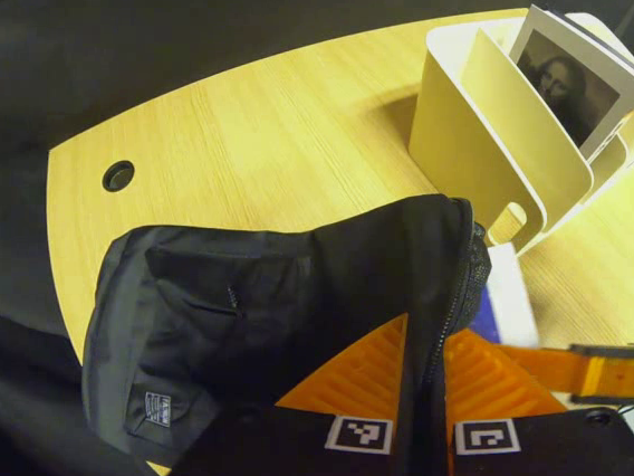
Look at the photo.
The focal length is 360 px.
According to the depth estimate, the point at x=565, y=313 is 347 mm from the camera.
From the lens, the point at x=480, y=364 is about 101 mm away.
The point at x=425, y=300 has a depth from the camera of 134 mm.
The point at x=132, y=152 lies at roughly 515 mm from the camera.
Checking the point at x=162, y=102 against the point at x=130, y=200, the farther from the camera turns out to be the point at x=162, y=102.
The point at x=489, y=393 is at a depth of 85 mm.
